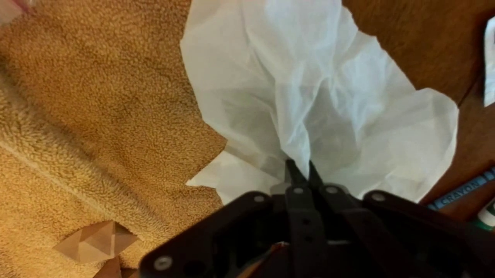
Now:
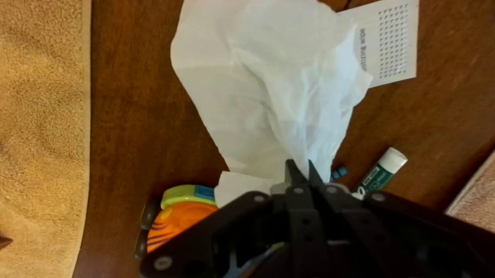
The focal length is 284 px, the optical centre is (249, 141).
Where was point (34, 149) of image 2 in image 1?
[178, 205]
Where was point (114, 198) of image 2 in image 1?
hidden
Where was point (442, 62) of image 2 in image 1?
out of view
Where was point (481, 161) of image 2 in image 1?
out of view
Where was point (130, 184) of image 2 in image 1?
hidden
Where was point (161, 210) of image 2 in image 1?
hidden
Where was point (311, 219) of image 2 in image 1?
on the gripper
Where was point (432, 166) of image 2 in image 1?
out of view
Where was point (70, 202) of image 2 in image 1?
hidden
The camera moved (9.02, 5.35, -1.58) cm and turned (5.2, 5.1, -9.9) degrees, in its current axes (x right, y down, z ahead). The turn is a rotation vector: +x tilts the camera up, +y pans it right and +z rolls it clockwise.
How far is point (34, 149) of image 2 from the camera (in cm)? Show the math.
In image 1: (178, 205)
Lens distortion: small
With the camera's turn undone = (178, 205) rotated by (-5.2, -5.1, 9.9) degrees = (136, 219)
Shift in x = 136 − 34 = 102 px
Pixels from centre = 136 − 249 = -113 px
Depth = (focal length × move right − pixels from centre × move ahead) ÷ shift = (284 × 9.02 − (-113) × (-1.58)) ÷ 102 = (2561.68 − 178.54) ÷ 102 = 2383.14 ÷ 102 = 23.4 cm
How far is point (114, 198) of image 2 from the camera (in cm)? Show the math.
In image 1: hidden, so can't triangulate
Depth by eye ≈ 27.7 cm
